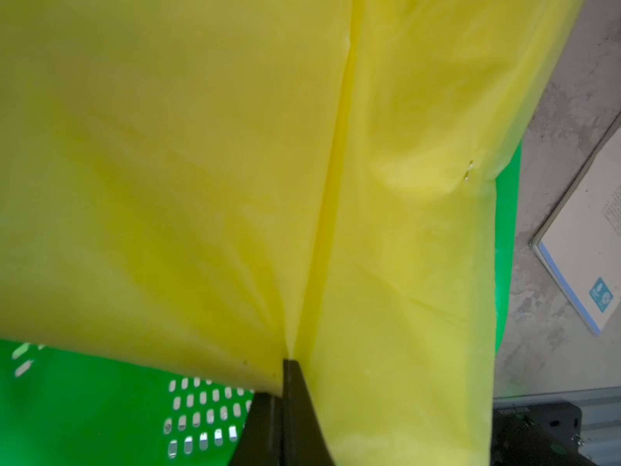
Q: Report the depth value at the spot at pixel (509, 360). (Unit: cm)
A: 30.6 cm
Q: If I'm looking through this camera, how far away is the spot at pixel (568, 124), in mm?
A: 297 mm
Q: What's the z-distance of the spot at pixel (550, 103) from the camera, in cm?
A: 28.7 cm
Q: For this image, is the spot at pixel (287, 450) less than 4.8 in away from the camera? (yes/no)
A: Yes
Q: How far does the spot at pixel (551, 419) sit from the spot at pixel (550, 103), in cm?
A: 32.8 cm
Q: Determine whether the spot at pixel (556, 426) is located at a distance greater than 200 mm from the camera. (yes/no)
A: Yes
